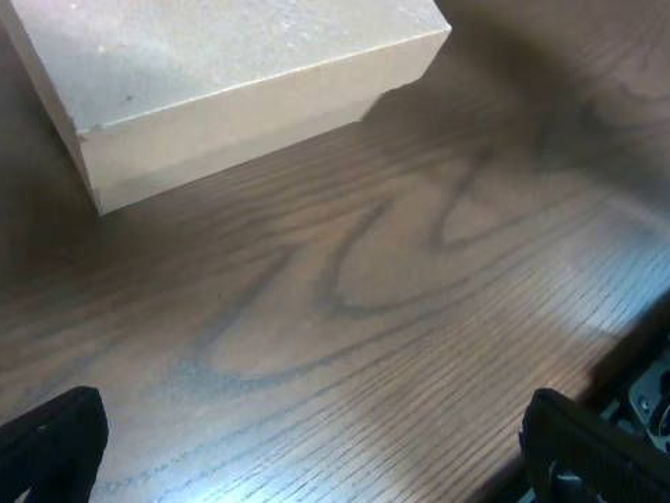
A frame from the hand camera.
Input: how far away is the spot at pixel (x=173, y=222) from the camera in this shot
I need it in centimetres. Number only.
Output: 26.6
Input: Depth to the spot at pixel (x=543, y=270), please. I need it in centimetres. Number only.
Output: 37.2
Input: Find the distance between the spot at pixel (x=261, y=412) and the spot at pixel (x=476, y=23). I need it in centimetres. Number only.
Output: 38.1
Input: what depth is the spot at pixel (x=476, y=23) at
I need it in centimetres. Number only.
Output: 41.9
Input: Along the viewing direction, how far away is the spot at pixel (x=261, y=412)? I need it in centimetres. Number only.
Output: 25.9
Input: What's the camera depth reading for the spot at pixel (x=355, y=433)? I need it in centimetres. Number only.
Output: 27.7
